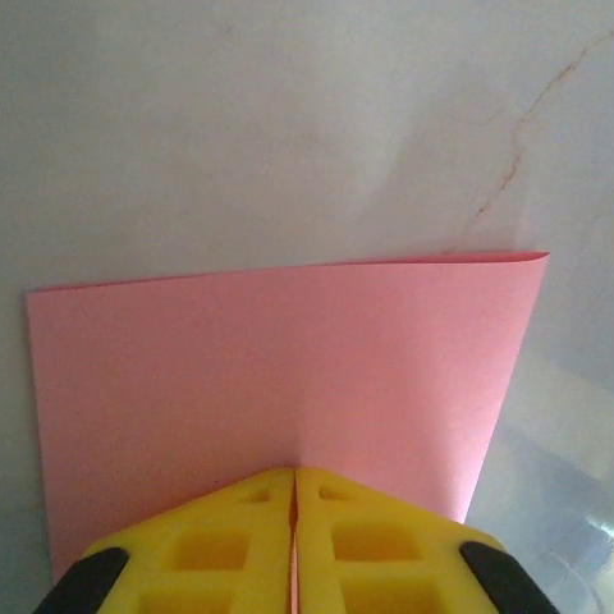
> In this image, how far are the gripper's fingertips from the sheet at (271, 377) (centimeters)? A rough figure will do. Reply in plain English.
From the fingertips, the distance to the sheet at (271, 377) comes to 3 cm.
